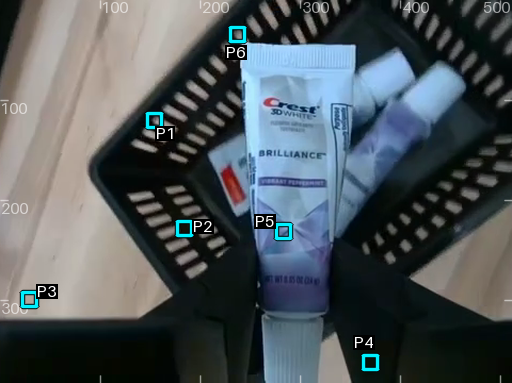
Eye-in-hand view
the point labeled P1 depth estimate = 14 cm
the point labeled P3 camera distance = 22 cm
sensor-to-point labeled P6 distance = 13 cm
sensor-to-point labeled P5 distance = 9 cm
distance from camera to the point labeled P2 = 16 cm
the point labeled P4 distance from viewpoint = 7 cm
